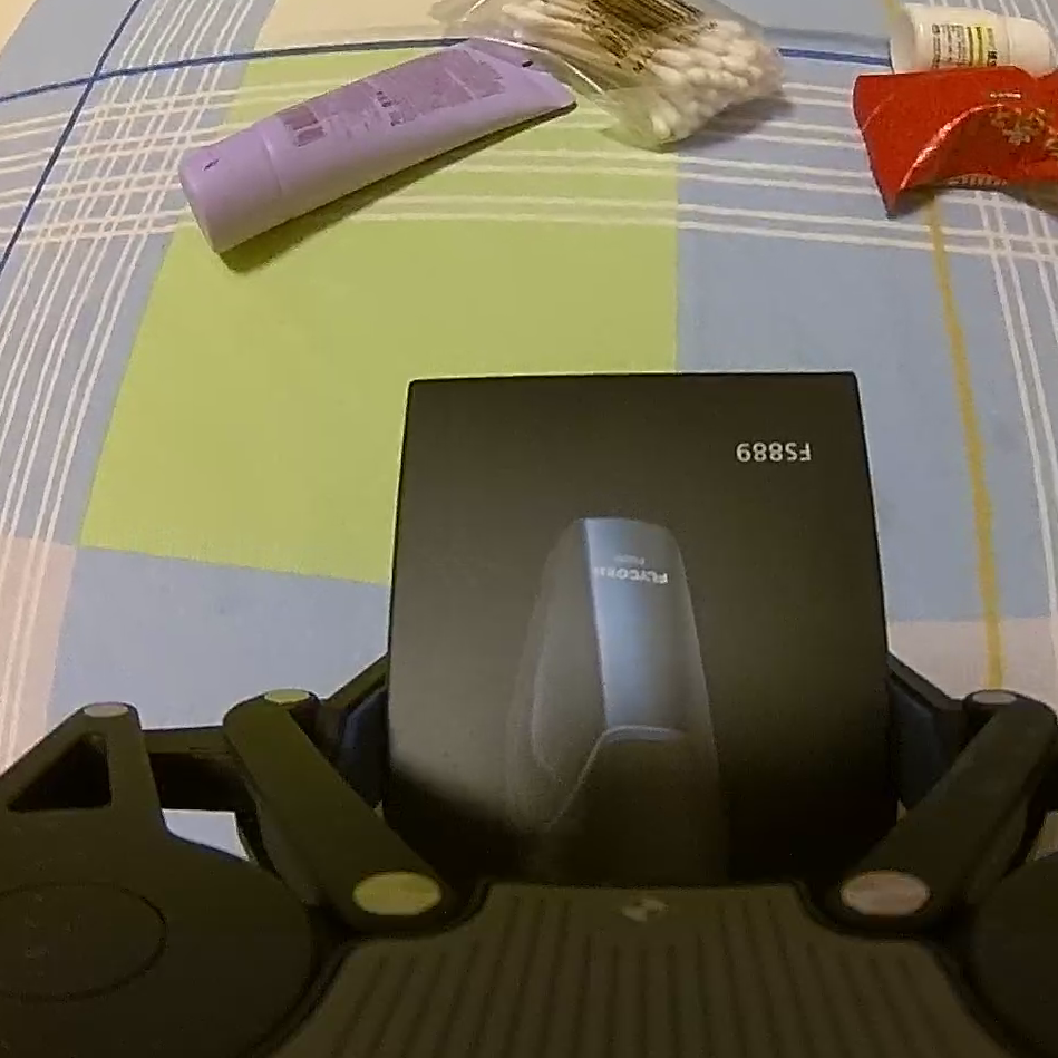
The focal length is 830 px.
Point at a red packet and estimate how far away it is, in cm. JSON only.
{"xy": [940, 126], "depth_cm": 19.9}
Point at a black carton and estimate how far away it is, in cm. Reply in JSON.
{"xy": [642, 624], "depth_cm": 12.1}
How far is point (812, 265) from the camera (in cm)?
20.6
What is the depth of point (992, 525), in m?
0.18
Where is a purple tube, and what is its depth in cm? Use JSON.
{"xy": [414, 112], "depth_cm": 20.5}
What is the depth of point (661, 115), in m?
0.21
